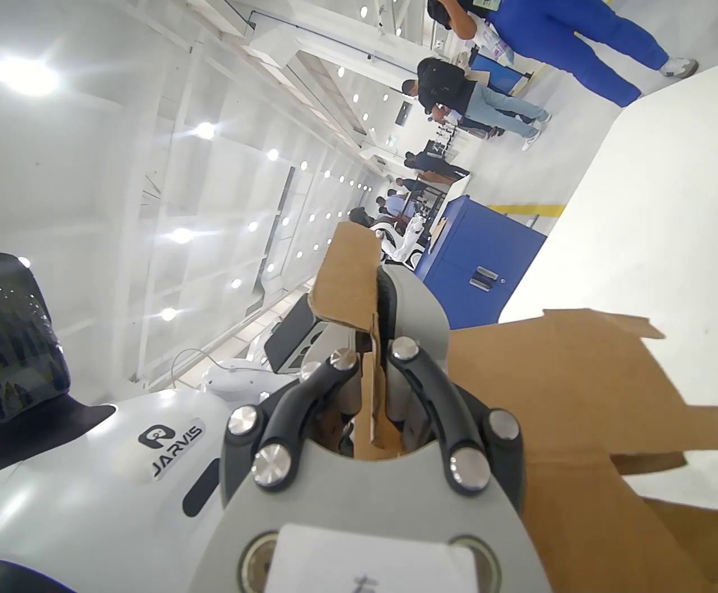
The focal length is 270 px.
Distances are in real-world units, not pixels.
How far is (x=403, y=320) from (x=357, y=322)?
18 mm

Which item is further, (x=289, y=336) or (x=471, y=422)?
(x=289, y=336)

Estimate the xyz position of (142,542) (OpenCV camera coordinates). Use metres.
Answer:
(-0.204, 0.233, 0.211)

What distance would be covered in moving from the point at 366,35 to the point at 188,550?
4364 mm

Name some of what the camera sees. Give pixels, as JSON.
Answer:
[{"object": "carton", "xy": [561, 388]}]

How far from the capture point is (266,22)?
3066mm

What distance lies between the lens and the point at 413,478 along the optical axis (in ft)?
0.185

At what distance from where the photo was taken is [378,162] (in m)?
6.485

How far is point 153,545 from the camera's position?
215mm

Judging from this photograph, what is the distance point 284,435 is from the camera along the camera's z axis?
0.064 meters

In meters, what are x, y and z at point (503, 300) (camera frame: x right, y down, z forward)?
(0.673, 0.077, 1.319)

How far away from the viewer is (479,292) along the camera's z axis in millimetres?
1325

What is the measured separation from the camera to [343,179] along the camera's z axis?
6.510 metres

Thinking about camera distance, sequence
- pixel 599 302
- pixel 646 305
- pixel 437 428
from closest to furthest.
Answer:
pixel 437 428 → pixel 646 305 → pixel 599 302

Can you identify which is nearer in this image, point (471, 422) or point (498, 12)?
point (471, 422)

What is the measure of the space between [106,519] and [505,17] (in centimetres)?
202.5

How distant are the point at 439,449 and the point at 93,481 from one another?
0.363 metres

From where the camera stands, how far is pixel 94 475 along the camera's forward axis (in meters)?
0.233
